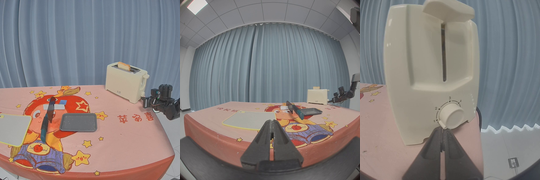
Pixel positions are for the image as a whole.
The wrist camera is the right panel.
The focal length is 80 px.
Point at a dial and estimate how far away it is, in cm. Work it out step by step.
Pixel: (451, 115)
Edge pixels: (439, 124), (462, 108)
Size in pixels = sqrt((462 - 439)^2 + (124 - 108)^2) = 28 px
Physical size ≈ 3.2 cm
Depth = focal length * physical size / size in pixels = 80 * 3.2 / 28 = 9.1 cm
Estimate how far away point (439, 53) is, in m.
0.08
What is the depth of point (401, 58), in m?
0.06
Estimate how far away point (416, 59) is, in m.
0.07
